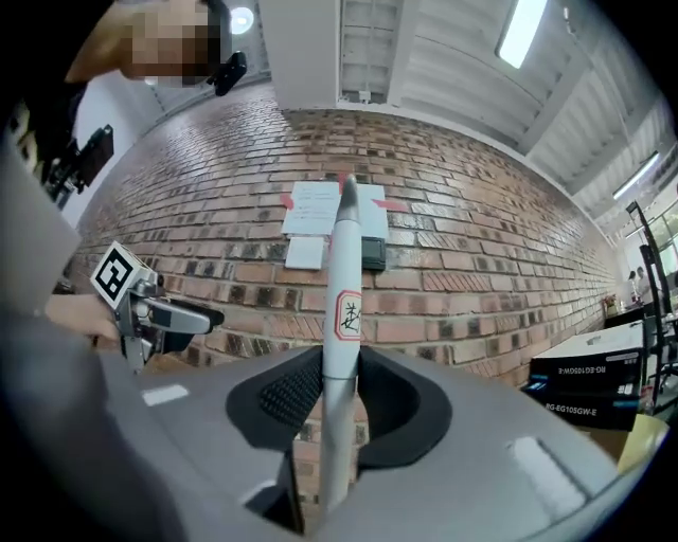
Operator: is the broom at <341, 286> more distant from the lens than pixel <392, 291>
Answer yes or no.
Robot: no
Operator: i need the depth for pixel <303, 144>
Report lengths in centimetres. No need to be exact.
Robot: 59 centimetres
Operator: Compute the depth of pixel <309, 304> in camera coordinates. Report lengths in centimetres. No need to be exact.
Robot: 35 centimetres
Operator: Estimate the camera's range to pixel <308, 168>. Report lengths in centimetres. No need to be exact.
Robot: 52 centimetres
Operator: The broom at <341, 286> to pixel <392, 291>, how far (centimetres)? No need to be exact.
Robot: 29 centimetres
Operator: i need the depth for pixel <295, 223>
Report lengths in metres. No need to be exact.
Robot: 0.43 metres
